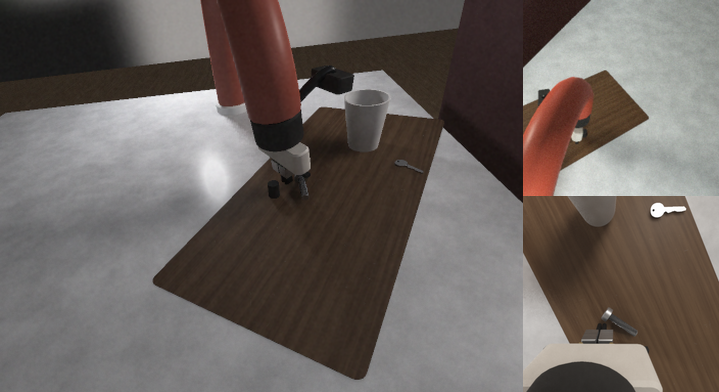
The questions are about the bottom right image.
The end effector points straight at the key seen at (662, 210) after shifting 9.4 cm right and 18.3 cm up.
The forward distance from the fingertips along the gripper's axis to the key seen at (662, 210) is 2.7 cm.
